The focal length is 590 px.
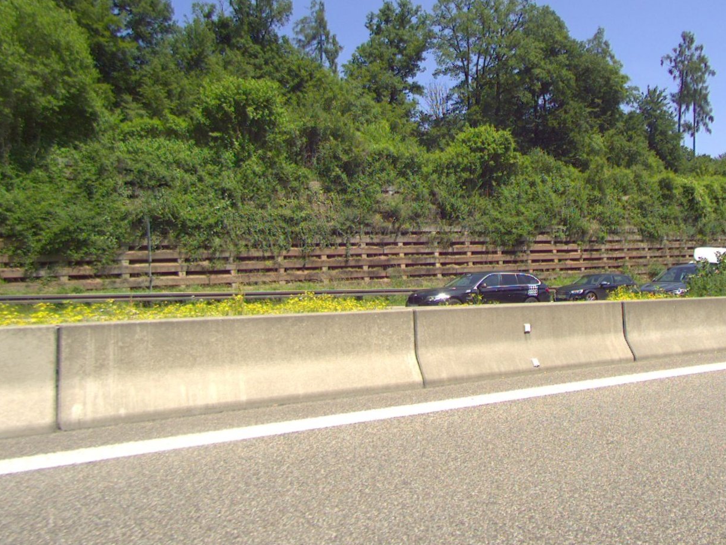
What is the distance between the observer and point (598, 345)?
789 centimetres

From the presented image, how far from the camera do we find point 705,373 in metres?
7.04

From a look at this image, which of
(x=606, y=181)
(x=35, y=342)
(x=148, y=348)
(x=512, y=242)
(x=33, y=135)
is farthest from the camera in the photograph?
(x=606, y=181)

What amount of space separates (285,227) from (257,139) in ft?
15.9

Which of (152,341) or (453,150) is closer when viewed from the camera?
(152,341)

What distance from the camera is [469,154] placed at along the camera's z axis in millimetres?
36092

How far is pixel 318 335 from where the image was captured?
6158 mm

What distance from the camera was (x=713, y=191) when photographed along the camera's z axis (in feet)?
161

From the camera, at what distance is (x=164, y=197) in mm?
27611

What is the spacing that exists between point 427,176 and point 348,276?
821 cm

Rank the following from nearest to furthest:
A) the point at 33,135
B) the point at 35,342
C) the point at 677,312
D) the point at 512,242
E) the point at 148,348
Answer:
the point at 35,342 < the point at 148,348 < the point at 677,312 < the point at 33,135 < the point at 512,242

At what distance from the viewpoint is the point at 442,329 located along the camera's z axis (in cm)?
685

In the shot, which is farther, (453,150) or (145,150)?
(453,150)

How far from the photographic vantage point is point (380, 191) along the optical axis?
33.7m

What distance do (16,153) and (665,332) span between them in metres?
26.4

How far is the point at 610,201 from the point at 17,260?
3725 centimetres

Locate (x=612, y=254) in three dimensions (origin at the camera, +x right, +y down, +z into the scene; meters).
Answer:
(18.22, -1.28, 42.03)

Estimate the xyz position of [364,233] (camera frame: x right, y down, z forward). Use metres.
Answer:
(0.15, -2.10, 32.58)

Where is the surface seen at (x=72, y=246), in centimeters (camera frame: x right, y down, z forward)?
(-1235, -110, 2586)

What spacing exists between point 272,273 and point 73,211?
9.12 m

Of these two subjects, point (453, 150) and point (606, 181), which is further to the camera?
point (606, 181)

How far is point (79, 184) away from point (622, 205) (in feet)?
119

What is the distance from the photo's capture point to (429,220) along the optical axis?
3484cm
